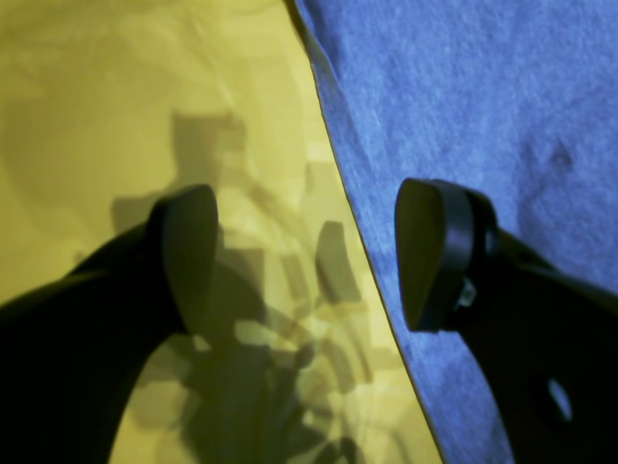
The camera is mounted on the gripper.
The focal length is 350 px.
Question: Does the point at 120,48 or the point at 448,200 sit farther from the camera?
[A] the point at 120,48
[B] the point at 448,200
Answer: A

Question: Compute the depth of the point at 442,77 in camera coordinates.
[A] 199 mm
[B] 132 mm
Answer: A

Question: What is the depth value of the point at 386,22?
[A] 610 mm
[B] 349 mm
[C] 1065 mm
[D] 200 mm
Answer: D

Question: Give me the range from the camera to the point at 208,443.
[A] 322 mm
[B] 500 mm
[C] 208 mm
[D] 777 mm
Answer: C

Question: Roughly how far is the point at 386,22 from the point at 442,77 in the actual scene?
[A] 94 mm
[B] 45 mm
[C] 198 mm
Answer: B

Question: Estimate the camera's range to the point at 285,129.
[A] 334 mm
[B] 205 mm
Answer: B

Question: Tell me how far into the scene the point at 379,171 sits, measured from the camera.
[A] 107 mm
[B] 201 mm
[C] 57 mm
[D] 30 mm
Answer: B

